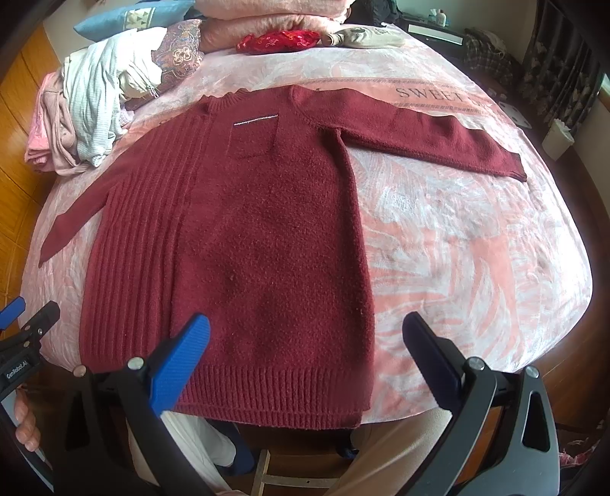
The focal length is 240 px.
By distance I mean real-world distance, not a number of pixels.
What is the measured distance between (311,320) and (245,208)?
0.547 ft

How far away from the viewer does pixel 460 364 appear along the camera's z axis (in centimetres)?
6.8

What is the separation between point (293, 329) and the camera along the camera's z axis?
0.760 feet

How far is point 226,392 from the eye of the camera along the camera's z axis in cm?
20.9

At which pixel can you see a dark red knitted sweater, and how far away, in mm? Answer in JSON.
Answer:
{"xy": [236, 237], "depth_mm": 282}

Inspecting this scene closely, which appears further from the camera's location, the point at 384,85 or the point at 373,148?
the point at 384,85

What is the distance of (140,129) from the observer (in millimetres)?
459

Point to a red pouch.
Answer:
[278,39]

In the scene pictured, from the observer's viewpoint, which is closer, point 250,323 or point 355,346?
point 355,346

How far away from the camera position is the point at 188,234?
0.29 m

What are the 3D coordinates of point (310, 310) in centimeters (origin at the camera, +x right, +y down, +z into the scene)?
(0.4, 6.2, 23.9)

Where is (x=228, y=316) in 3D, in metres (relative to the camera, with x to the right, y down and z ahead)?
(-0.088, 0.075, 0.249)

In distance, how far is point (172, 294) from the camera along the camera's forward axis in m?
0.26

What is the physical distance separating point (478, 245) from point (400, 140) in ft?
0.66

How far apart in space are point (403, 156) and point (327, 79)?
0.29m

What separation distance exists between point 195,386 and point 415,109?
1.905 ft

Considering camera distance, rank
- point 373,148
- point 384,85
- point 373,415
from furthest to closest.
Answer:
point 384,85, point 373,148, point 373,415

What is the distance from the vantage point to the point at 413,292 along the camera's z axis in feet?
0.79

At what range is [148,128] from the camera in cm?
44.9
